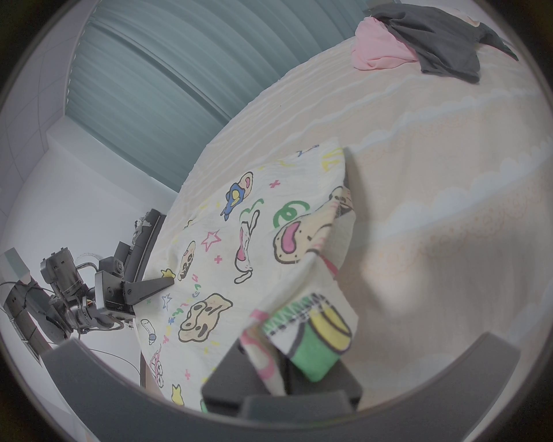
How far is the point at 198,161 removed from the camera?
976mm

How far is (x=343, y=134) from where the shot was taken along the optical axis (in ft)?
0.404

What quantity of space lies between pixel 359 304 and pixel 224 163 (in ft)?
1.273

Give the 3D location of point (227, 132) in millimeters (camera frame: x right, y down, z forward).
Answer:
(-257, -468, 692)

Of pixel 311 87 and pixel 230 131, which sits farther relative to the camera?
pixel 230 131

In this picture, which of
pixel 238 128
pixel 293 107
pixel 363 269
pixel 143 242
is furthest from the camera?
pixel 143 242

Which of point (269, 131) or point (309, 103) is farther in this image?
point (269, 131)

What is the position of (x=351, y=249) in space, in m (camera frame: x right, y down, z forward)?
(0.042, 0.015, 0.078)

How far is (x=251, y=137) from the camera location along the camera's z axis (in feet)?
1.035

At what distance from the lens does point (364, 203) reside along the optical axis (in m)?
0.084

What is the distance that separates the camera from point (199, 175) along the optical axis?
550 millimetres

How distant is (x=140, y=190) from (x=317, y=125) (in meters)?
2.521

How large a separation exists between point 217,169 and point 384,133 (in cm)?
38.2

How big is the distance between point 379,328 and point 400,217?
0.057 meters

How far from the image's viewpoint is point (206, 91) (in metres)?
0.984

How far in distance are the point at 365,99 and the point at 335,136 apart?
0.072m

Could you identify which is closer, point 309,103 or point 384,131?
point 384,131

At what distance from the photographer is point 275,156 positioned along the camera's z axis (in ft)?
0.612

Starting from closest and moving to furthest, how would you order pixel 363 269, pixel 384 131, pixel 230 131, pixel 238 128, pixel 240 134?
pixel 363 269
pixel 384 131
pixel 240 134
pixel 238 128
pixel 230 131

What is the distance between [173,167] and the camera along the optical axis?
1.674 meters

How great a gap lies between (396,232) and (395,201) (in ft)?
0.064

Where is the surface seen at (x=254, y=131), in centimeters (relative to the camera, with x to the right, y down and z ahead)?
(-5.4, -22.4, 33.2)

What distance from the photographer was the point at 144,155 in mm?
1474
